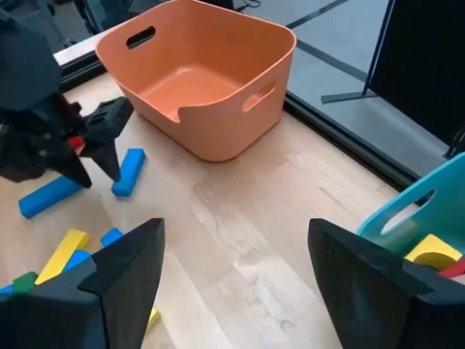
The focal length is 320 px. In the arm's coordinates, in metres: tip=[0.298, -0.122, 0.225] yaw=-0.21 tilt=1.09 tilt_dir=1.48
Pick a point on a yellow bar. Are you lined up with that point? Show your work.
Yellow bar: at (75, 240)
Going straight down, the gripper lands: below the image
Gap right in the image ≈ -0.225 m
Gap up in the image ≈ 0.134 m
Image right, in the arm's axes = (cos(yaw), sin(yaw)) = (cos(-0.21), sin(-0.21)) = (0.978, -0.208)
Image up, in the arm's axes = (-sin(yaw), cos(yaw)) = (0.208, 0.978)
Move = gap right × image right + gap up × image up = -0.225 × (0.978, -0.208) + 0.134 × (0.208, 0.978) = (-0.192, 0.178) m
New position = tip + move = (0.298, -0.122) + (-0.192, 0.178) = (0.106, 0.056) m
Distance to move = √((-0.192)² + 0.178²) = 0.262 m
Lined up (within 0.02 m)? 0.262 ≥ 0.02, so no
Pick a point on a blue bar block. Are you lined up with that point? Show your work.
Blue bar block: at (133, 161)
Going straight down, the gripper lands: below the image
Gap right in the image ≈ -0.166 m
Gap up in the image ≈ 0.253 m
Image right, in the arm's axes = (cos(yaw), sin(yaw)) = (cos(-0.21), sin(-0.21)) = (0.978, -0.208)
Image up, in the arm's axes = (-sin(yaw), cos(yaw)) = (0.208, 0.978)
Move = gap right × image right + gap up × image up = -0.166 × (0.978, -0.208) + 0.253 × (0.208, 0.978) = (-0.110, 0.282) m
New position = tip + move = (0.298, -0.122) + (-0.110, 0.282) = (0.188, 0.160) m
Distance to move = √((-0.110)² + 0.282²) = 0.303 m
Lined up (within 0.02 m)? 0.303 ≥ 0.02, so no
